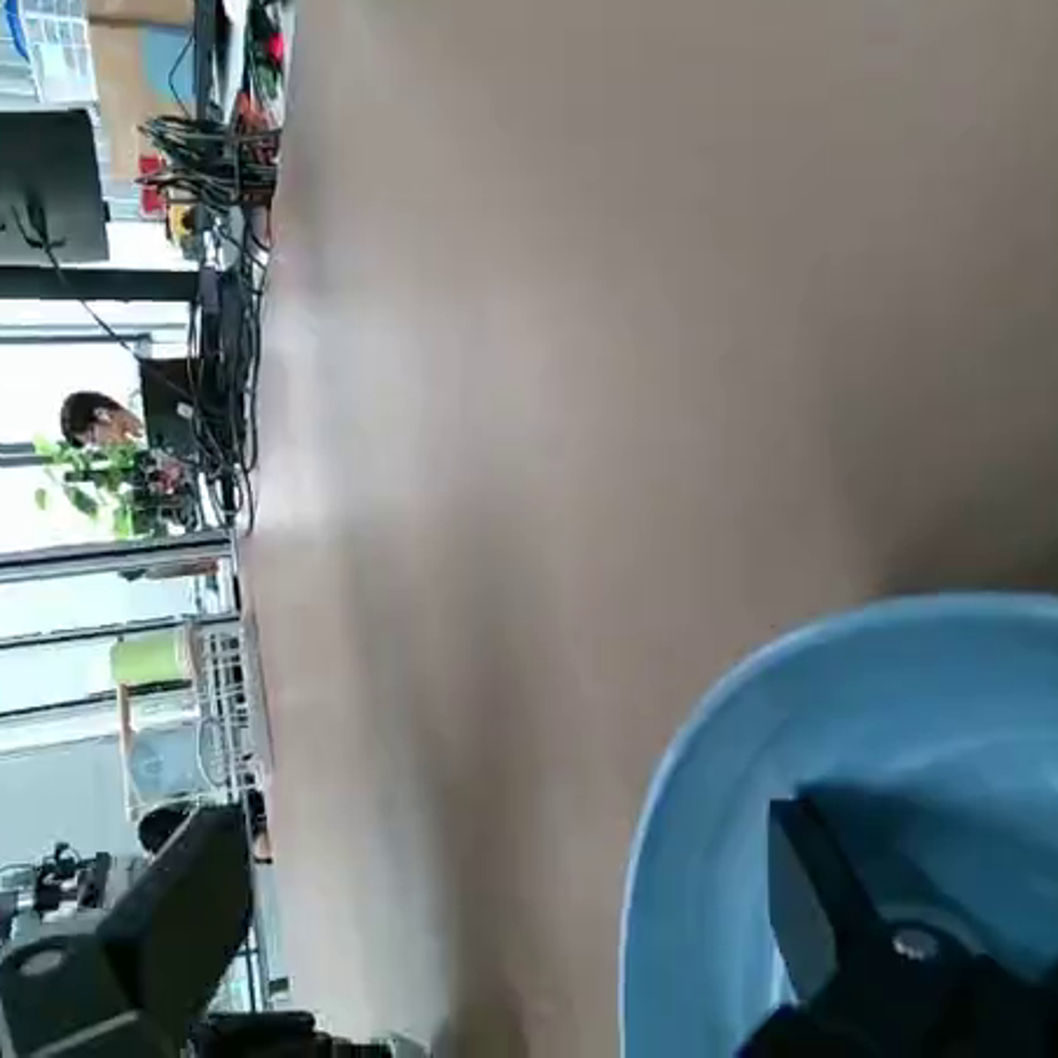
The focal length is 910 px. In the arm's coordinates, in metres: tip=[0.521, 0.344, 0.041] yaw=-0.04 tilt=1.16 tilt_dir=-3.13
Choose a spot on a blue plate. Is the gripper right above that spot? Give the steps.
Blue plate: pixel (1045, 775)
Spot straight below the gripper: (754, 764)
Offset right in the picture: about 0.063 m
Offset up in the picture: about 0.027 m
Picture right, in the arm's axes = (cos(yaw), sin(yaw)) = (cos(-0.04), sin(-0.04)) = (0.999, -0.040)
Picture up, in the arm's axes = (-sin(yaw), cos(yaw)) = (0.040, 0.999)
Move = offset right * picture right + offset up * picture up = 0.063 * (0.999, -0.040) + 0.027 * (0.040, 0.999) = (0.064, 0.024) m
Target = tip + move = (0.521, 0.344) + (0.064, 0.024) = (0.585, 0.368) m
Length of the move = sqrt(0.064^2 + 0.024^2) = 0.068 m
Lined up (within 0.02 m)? 0.068 >= 0.02, so no
